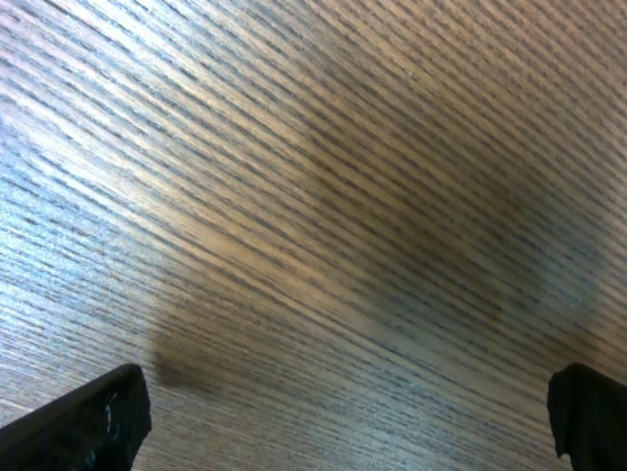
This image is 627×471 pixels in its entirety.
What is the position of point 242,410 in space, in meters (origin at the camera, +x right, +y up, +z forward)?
(-0.018, -0.045, 0.111)

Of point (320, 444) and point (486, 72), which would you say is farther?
point (320, 444)

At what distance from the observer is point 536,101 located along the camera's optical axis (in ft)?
0.28

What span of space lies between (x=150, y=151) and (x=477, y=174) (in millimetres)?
69

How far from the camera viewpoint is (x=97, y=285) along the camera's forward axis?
0.10 meters

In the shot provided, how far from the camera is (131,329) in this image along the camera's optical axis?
4.06 inches

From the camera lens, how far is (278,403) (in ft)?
0.36

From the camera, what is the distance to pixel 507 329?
103 millimetres

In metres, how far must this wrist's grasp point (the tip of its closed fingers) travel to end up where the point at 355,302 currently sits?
0.02

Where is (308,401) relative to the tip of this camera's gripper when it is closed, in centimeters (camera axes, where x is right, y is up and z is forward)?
(-1.0, -0.9, 1.6)

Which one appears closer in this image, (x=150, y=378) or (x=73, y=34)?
(x=73, y=34)

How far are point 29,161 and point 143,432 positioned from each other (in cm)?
6.2

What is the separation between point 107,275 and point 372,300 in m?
0.06

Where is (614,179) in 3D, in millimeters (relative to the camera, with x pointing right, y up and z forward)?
(69, 13, 90)

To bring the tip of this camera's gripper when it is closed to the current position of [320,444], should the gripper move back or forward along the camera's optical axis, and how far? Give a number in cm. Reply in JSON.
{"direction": "forward", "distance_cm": 2.1}

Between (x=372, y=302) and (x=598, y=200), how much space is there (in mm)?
58

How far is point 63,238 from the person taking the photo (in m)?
0.10

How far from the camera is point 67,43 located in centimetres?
8.3

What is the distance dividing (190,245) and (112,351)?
34 mm

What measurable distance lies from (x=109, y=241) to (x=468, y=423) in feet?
0.33

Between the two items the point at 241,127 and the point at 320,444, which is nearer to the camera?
the point at 241,127

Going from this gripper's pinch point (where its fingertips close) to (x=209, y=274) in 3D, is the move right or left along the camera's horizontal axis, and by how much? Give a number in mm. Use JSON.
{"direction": "left", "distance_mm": 32}

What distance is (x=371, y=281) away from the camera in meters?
0.10

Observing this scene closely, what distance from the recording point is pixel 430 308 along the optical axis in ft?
0.33

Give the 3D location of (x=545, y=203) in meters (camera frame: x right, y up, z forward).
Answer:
(0.053, 0.007, 0.092)
